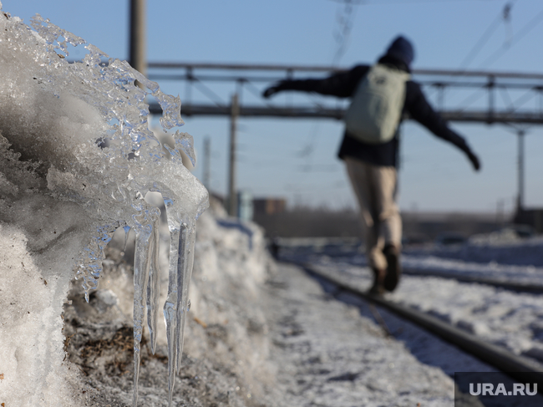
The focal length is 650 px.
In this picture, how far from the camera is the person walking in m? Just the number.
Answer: 4.26
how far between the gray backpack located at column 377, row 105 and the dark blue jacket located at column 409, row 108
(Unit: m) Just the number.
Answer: 0.32
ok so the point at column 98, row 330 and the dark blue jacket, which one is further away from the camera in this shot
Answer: dark blue jacket
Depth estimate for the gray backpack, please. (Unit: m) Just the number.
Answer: 4.18
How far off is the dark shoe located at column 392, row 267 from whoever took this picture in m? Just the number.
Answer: 4.21
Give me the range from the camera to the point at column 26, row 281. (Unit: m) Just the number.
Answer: 1.90
